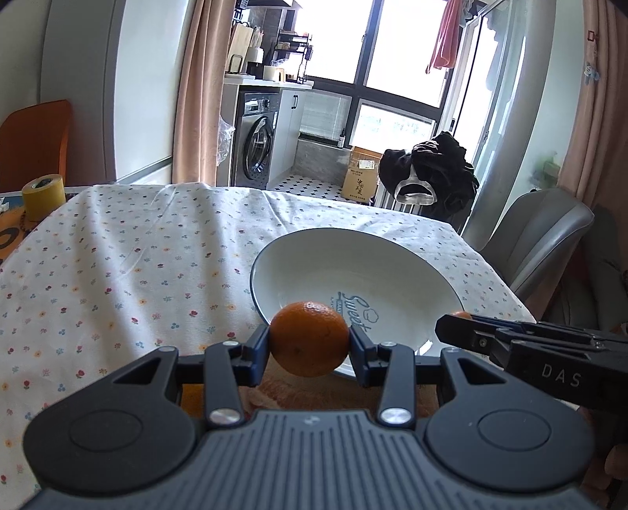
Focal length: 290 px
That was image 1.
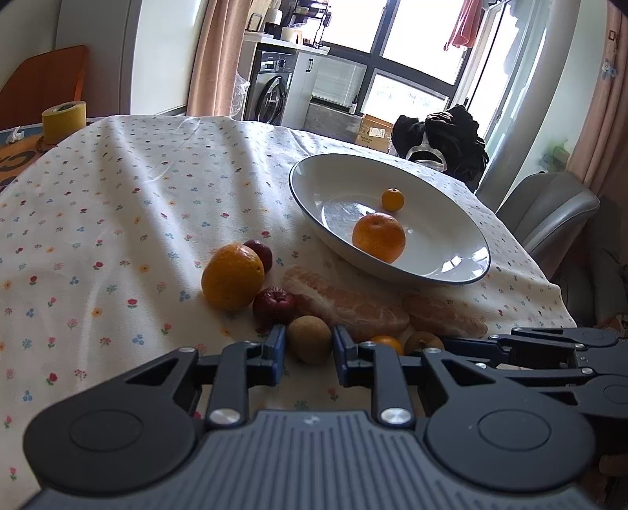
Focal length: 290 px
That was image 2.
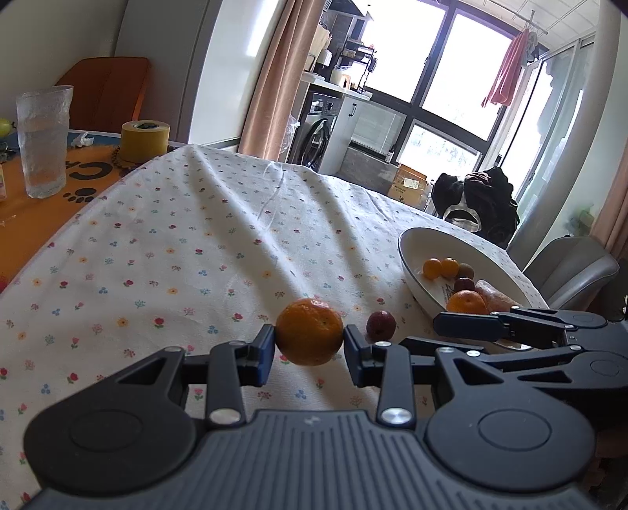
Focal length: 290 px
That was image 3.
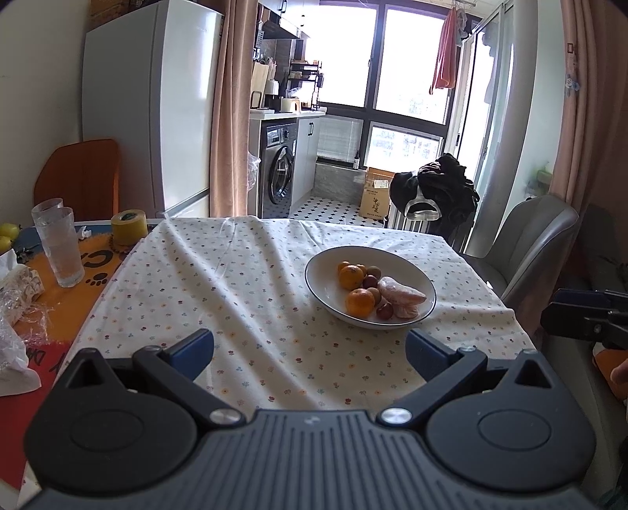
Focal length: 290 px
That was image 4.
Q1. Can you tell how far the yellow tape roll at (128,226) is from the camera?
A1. around 0.505 meters

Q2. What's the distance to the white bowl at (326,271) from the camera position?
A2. around 0.480 meters

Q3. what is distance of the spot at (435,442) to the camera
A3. around 0.048 meters

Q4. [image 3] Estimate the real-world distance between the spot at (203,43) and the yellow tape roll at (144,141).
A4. around 0.583 meters

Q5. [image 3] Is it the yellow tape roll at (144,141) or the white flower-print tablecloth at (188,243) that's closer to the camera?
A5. the white flower-print tablecloth

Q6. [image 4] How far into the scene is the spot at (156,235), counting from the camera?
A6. around 0.540 meters

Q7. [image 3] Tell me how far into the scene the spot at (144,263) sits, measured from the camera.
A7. around 0.210 meters

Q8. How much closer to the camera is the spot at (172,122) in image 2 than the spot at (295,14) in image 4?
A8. 1.323 meters

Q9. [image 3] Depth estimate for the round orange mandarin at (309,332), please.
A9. around 0.144 meters

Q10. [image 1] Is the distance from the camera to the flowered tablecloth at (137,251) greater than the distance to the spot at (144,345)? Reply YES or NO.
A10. YES

